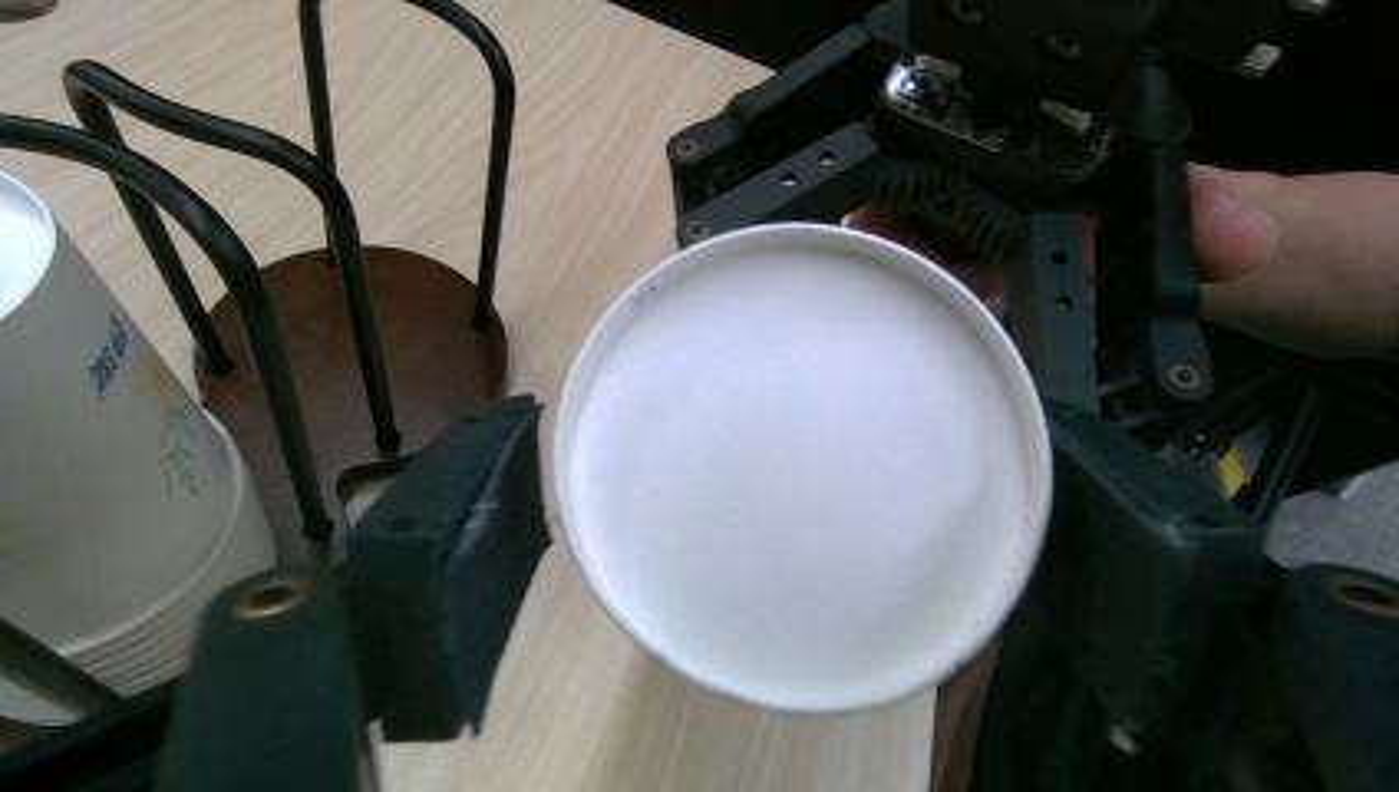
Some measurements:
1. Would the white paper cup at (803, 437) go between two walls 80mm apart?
yes
